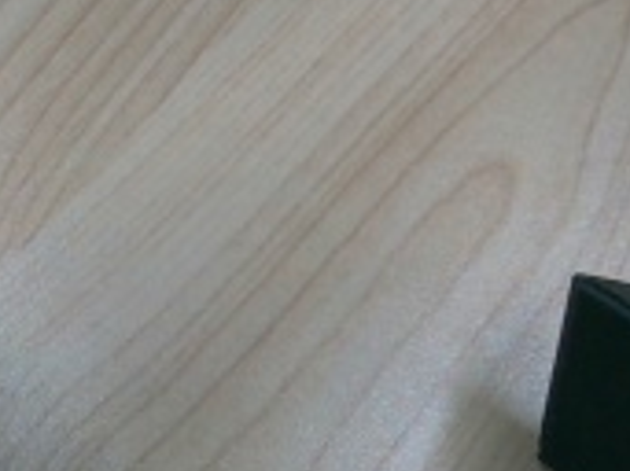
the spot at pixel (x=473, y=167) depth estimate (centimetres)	12.7
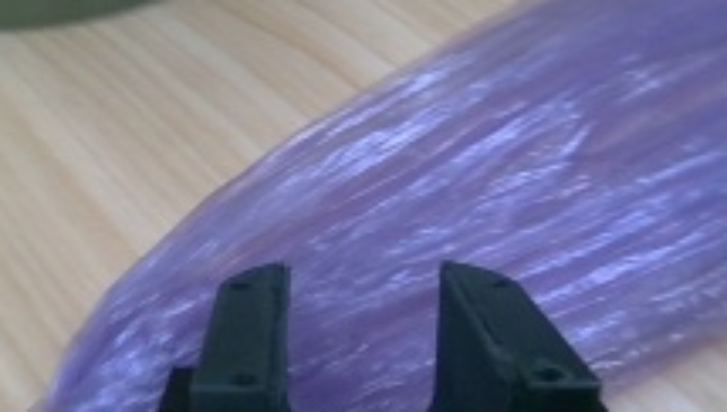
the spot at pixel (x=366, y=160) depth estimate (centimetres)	16.9
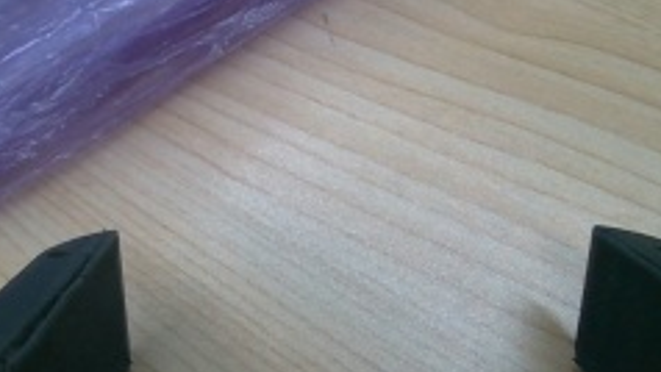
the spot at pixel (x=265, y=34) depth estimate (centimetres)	14.2
